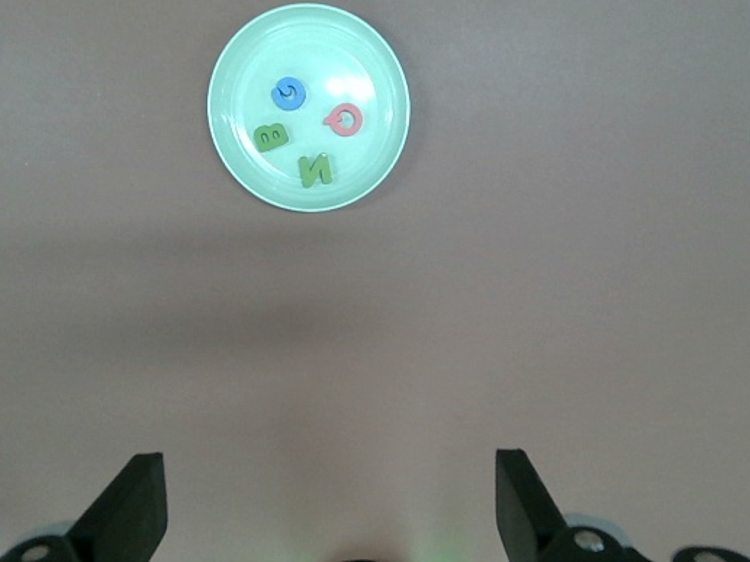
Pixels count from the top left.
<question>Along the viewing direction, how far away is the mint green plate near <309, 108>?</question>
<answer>56.8cm</answer>
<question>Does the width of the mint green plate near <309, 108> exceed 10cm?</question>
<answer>yes</answer>
